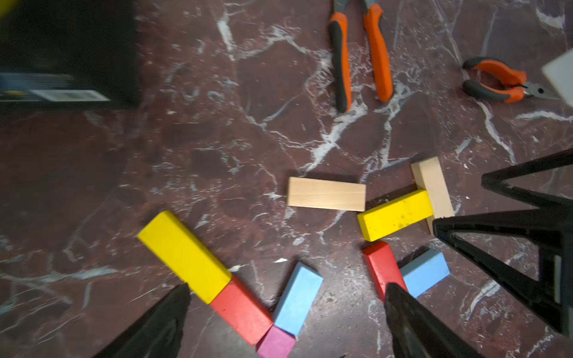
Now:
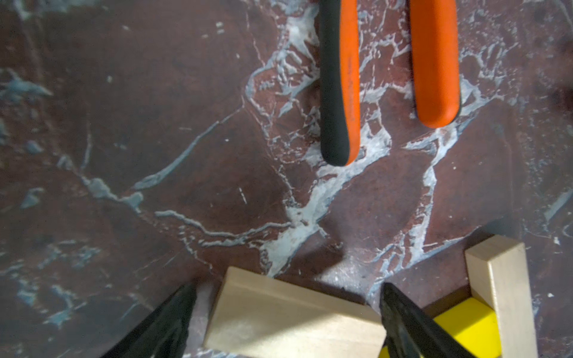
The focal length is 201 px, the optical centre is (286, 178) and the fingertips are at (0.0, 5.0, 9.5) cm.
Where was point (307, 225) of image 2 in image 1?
[330, 143]
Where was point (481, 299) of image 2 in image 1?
[421, 187]
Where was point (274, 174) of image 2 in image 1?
[316, 119]
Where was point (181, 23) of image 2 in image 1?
[281, 61]
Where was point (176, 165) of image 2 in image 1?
[278, 113]
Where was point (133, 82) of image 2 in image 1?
[264, 82]
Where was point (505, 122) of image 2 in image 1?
[425, 102]
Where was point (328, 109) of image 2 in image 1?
[338, 90]
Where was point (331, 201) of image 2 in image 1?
[341, 133]
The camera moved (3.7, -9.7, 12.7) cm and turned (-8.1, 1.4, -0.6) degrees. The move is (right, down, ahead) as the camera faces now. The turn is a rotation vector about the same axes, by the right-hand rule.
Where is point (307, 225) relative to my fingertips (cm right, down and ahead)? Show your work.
Match in image 1: (330, 143)
Lens distortion: small
With the camera's turn undone = (330, 143) rotated by (8.1, -1.4, 0.6) degrees = (327, 114)
Shift in y = 114 - 225 = -111 px
Pixels from centre = 114 - 178 = -64 px
Depth = (focal length * move down - pixels from centre * move ahead) / shift = (201 * (-9.7) - (-64) * 12.7) / (-111) = (-1949.7 - (-812.8)) / (-111) = -1136.9 / (-111) = 10.2 cm
Right of the camera: about 1.1 cm
Down from the camera: about 2.2 cm
Offset = (right, down, depth) - fingertips = (1.1, 2.2, 10.2) - (0.0, 5.0, 9.5) = (1.1, -2.8, 0.7) cm
Between the fingers? no
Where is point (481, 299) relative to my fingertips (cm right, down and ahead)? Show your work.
Match in image 1: (421, 187)
Lens distortion: small
With the camera's turn undone = (421, 187) rotated by (8.1, -1.4, 0.6) degrees = (414, 160)
Shift in y = 160 - 299 = -139 px
Pixels from centre = 160 - 178 = -18 px
Depth = (focal length * move down - pixels from centre * move ahead) / shift = (201 * (-9.7) - (-18) * 12.7) / (-139) = (-1949.7 - (-228.6)) / (-139) = -1721.1 / (-139) = 12.4 cm
Right of the camera: about 12.1 cm
Down from the camera: about 7.0 cm
Offset = (right, down, depth) - fingertips = (12.1, 7.0, 12.4) - (0.0, 5.0, 9.5) = (12.1, 2.0, 2.9) cm
Between the fingers? no
